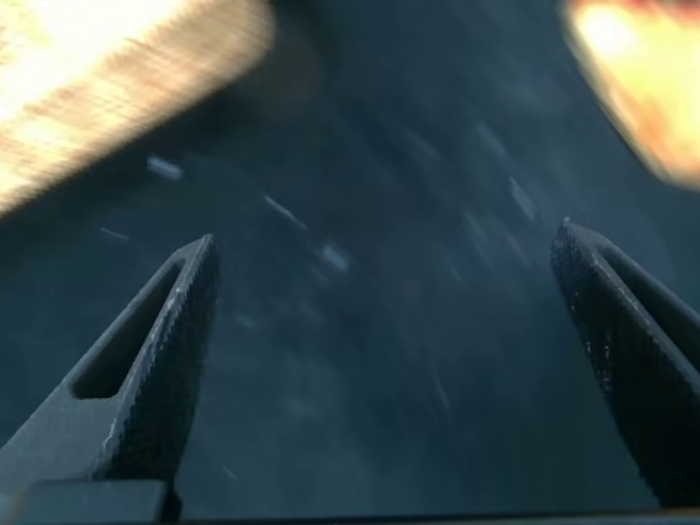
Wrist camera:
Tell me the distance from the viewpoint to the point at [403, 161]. 23.6 cm.
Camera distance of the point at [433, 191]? 23.7 cm.
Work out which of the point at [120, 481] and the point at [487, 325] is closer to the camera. The point at [120, 481].
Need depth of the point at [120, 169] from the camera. 21.9 cm.
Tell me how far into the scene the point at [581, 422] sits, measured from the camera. 24.1 cm.
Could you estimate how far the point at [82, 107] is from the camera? 17.8 cm.
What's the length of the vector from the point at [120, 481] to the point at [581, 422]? 23.9 cm.
